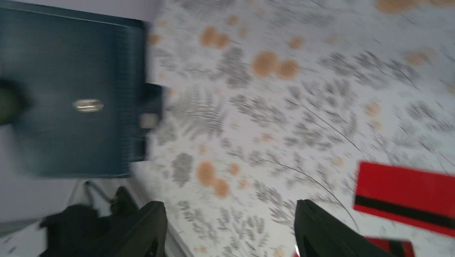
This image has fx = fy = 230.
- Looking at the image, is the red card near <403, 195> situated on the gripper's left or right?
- right
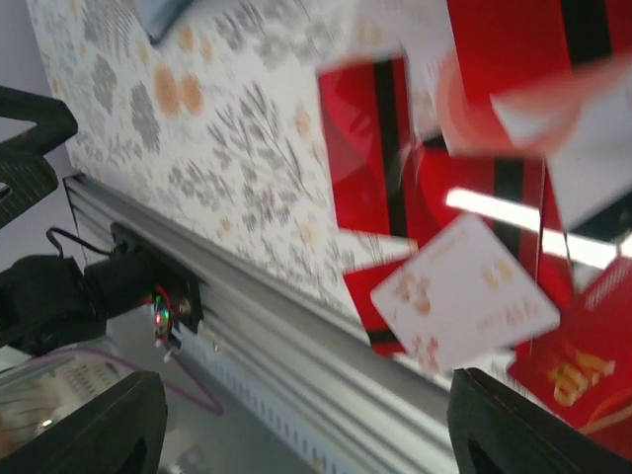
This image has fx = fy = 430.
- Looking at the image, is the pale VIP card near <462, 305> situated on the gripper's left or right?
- right
